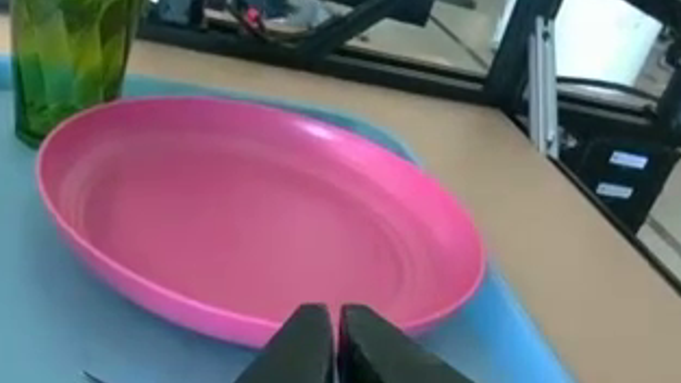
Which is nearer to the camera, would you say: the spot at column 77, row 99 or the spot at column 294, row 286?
The spot at column 294, row 286.

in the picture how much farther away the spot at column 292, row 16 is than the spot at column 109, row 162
~42.4 centimeters.

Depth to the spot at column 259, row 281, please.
~36.4 centimeters.

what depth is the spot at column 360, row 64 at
~73.1 centimeters.

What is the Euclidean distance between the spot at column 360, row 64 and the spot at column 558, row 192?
~24.0 centimeters.

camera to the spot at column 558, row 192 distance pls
~61.4 centimeters.

